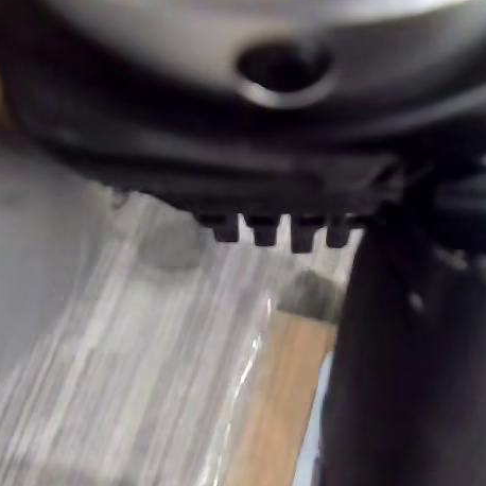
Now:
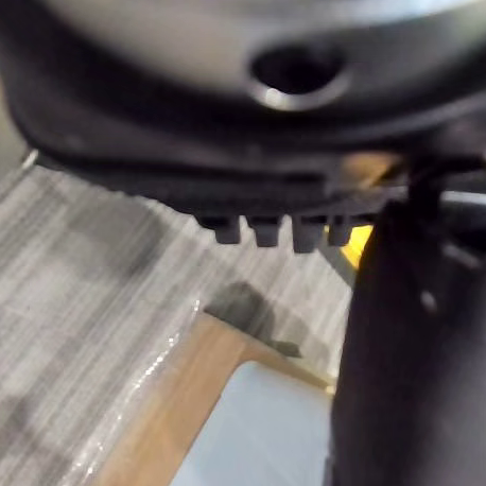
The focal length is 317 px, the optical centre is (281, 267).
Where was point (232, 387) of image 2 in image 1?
[327, 376]
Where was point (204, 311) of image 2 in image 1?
[277, 308]
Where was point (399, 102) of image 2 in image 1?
on the gripper
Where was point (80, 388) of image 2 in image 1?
[186, 407]
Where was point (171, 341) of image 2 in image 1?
[255, 343]
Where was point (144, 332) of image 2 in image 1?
[228, 342]
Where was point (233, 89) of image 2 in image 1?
moved
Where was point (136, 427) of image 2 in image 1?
[245, 433]
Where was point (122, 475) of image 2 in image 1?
[245, 482]
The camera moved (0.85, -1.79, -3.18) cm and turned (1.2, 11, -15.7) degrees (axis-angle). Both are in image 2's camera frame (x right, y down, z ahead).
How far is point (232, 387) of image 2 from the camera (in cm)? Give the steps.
Same point in image 1: (327, 376)
Lens distortion: small
Corrected for the turn = (327, 376) rotated by (-1.2, -11, 15.7) degrees = (234, 384)
Disparity in y = 384 - 387 = -3 px, too small to triangulate
Estimated depth ~ 55.8 cm
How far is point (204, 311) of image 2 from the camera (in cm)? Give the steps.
Same point in image 1: (277, 308)
Lens distortion: small
Corrected for the turn = (277, 308) rotated by (-1.2, -11, 15.7) degrees = (204, 305)
Disparity in y = 305 - 311 = -6 px, too small to triangulate
Estimated depth ~ 73.0 cm
